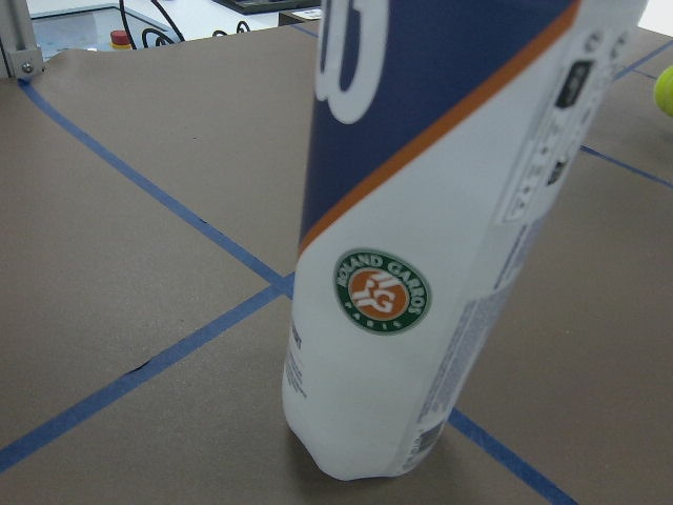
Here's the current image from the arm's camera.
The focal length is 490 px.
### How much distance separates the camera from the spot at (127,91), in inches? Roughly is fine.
Roughly 19 in from the viewpoint.

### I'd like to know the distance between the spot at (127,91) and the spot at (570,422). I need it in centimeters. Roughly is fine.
Roughly 47 cm in a straight line.

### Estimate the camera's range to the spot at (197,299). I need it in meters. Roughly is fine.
Somewhere near 0.29 m.

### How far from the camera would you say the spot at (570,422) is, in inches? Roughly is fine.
That's 10 in.

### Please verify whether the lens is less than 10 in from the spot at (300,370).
yes

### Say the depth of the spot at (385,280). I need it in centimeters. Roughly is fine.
Around 13 cm.

